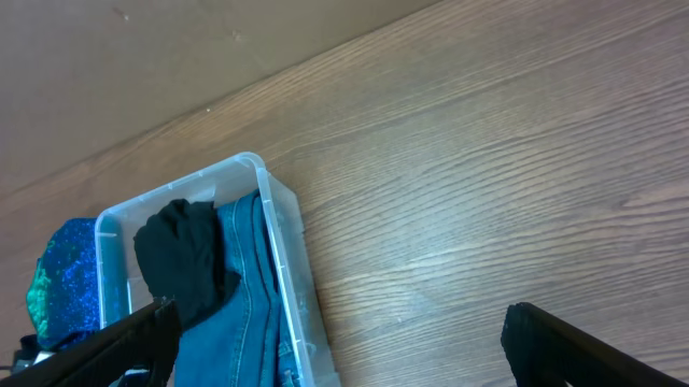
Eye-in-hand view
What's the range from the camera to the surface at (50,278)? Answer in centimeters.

59.9 centimeters

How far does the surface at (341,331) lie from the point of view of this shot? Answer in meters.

0.489 meters

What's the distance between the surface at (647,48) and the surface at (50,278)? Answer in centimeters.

97.2 centimeters

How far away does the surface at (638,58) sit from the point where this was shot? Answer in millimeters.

447 millimeters

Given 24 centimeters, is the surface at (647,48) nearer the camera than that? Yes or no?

no

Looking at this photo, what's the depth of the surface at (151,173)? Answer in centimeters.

66.5 centimeters

